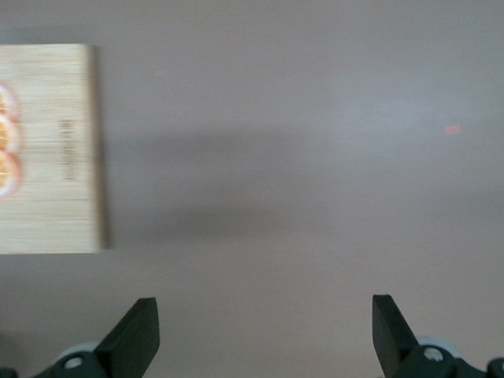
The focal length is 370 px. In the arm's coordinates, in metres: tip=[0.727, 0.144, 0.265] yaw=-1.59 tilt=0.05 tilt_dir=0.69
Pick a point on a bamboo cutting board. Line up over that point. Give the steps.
Bamboo cutting board: pixel (53, 214)
Spot straight below the gripper: (285, 202)
Gap right in the image ~ -0.265 m
Gap up in the image ~ -0.007 m
Image right, in the arm's axes = (cos(yaw), sin(yaw)) = (cos(-1.59), sin(-1.59)) = (-0.019, -1.000)
Image up, in the arm's axes = (-sin(yaw), cos(yaw)) = (1.000, -0.019)
Move = gap right * image right + gap up * image up = -0.265 * (-0.019, -1.000) + (-0.007) * (1.000, -0.019) = (-0.002, 0.265) m
Goal = tip + move = (0.727, 0.144) + (-0.002, 0.265) = (0.725, 0.409) m
Distance to move = sqrt((-0.002)**2 + 0.265**2) = 0.265 m
Lined up to begin with (within 0.02 m)? 0.265 >= 0.02, so no
